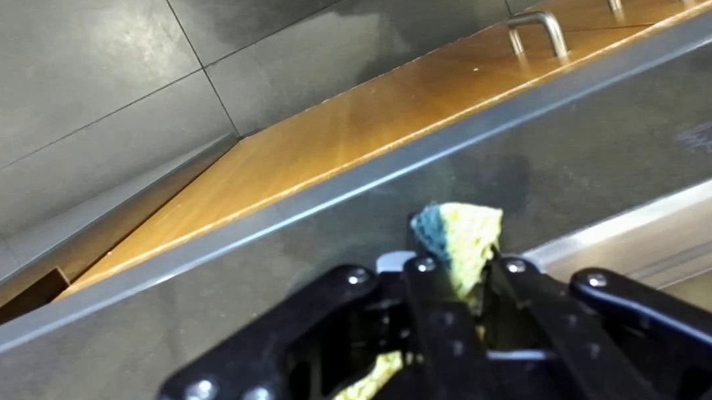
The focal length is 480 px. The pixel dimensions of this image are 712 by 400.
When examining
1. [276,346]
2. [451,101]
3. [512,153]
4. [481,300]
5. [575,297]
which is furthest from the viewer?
[451,101]

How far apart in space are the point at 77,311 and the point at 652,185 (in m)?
0.22

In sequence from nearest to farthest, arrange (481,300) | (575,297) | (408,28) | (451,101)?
(575,297)
(481,300)
(451,101)
(408,28)

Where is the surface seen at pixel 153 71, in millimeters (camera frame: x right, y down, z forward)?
(-418, -266, 1004)

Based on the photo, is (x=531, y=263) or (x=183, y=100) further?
(x=183, y=100)

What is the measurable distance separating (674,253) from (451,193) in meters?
0.08

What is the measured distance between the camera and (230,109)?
40.22 inches

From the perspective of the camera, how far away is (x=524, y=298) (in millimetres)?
109

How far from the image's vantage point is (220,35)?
3.211 ft

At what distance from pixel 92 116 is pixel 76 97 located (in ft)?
0.16

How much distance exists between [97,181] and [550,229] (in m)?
1.11

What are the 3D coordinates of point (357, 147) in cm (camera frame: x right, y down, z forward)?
(0.2, -4.1, 37.5)

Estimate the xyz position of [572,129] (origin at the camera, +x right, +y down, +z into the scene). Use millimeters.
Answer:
(74, -24, 165)

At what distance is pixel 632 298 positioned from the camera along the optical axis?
0.370 feet

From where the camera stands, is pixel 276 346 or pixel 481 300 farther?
pixel 481 300

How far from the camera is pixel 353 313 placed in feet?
0.37

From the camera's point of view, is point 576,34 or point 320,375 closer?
point 320,375

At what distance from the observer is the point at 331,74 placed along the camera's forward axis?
0.99m

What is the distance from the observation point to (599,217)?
0.17 m

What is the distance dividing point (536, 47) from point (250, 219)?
33.7 centimetres

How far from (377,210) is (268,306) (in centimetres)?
5.6

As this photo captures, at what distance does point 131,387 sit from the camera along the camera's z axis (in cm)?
19.6

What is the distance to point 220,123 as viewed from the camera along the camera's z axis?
1030 millimetres
